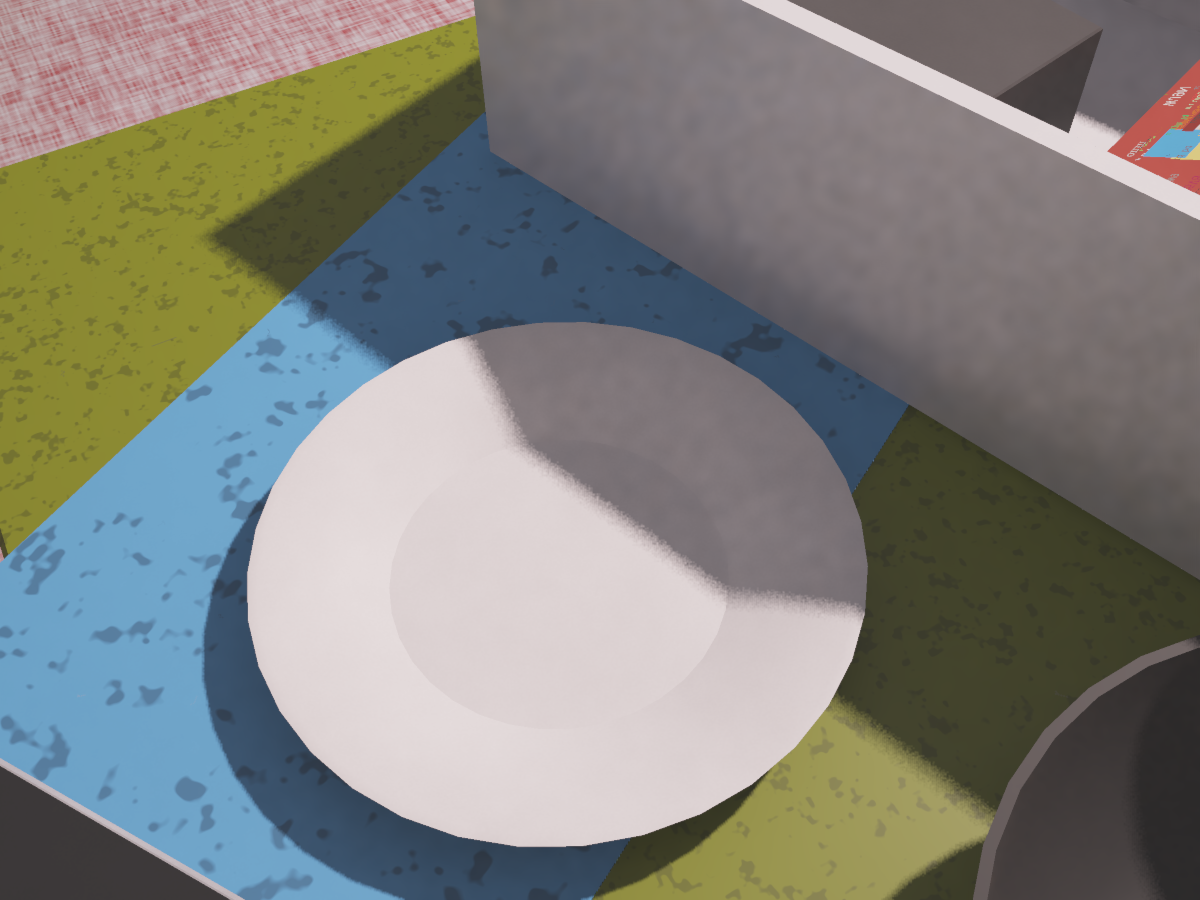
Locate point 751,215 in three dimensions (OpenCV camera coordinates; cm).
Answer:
(5.1, -7.9, 44.1)

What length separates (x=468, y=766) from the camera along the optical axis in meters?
0.356

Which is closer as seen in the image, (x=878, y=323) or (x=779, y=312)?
(x=878, y=323)

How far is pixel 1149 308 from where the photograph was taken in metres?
0.351

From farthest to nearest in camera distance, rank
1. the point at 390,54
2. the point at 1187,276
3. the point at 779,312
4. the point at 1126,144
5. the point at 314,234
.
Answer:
the point at 390,54 > the point at 314,234 > the point at 779,312 > the point at 1126,144 > the point at 1187,276

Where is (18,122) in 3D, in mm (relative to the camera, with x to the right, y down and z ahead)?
(-744, -419, 1682)

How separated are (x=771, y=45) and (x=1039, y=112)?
145 millimetres

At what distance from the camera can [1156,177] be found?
0.334 m

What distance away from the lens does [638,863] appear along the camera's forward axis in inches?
13.83

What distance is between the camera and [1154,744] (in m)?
0.339

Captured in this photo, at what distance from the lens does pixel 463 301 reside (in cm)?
47.8

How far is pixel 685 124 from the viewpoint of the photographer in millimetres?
436

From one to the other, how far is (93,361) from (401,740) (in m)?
0.198

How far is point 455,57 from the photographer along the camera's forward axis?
1.868 feet

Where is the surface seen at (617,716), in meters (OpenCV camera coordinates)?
(0.005, 0.075, 0.372)

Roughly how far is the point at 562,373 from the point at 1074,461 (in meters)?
0.165

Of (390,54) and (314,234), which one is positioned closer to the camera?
(314,234)

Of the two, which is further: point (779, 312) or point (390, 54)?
point (390, 54)

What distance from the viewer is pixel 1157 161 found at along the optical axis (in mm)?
406

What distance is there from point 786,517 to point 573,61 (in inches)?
6.98

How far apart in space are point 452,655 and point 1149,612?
0.685 ft

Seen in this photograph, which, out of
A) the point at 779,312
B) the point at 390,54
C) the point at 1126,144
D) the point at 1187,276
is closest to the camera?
the point at 1187,276

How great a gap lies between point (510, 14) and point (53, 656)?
263 millimetres
